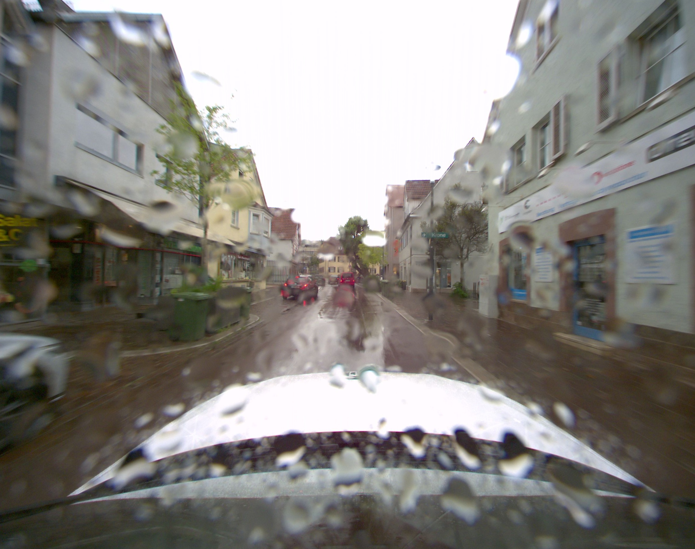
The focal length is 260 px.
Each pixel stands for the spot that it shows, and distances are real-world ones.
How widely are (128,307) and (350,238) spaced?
2973 cm

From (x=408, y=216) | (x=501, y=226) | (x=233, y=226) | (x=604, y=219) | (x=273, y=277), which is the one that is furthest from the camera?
(x=273, y=277)

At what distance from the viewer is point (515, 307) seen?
787 cm

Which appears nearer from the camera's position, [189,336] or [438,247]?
[189,336]

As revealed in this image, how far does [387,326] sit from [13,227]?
9700 millimetres

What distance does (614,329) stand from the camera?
4633mm

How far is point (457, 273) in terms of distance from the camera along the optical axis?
2105 centimetres

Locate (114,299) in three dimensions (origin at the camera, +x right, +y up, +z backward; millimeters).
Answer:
(-10277, -1118, -11245)

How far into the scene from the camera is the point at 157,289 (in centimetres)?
1093

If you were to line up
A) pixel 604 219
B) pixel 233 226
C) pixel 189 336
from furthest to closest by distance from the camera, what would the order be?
pixel 233 226
pixel 189 336
pixel 604 219

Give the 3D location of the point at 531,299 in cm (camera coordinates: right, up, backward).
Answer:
(487, -71, -708)

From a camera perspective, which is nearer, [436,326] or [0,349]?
[0,349]

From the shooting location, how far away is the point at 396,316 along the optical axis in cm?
926

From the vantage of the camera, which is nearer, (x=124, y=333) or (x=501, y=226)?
(x=124, y=333)

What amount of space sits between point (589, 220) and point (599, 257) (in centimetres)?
75

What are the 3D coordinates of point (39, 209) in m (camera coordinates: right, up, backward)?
(-8.77, 1.76, -7.28)

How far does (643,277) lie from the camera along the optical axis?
4157 millimetres

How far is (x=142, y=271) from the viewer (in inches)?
410

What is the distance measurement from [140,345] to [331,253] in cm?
7072

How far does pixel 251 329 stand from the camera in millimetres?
7390

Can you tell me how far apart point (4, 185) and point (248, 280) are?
43.8 feet

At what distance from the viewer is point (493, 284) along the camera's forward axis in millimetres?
8961

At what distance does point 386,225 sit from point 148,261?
123 ft
